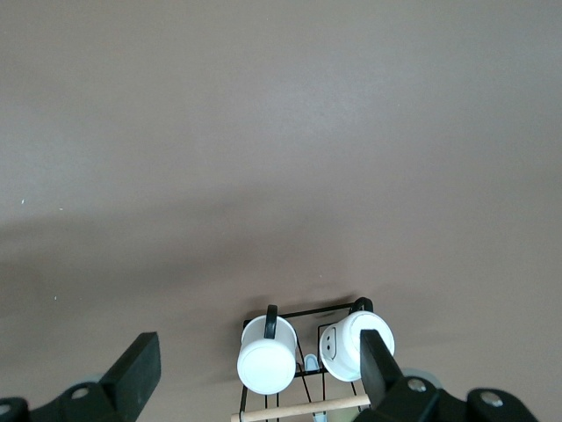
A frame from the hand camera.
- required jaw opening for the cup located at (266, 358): 3.1 in
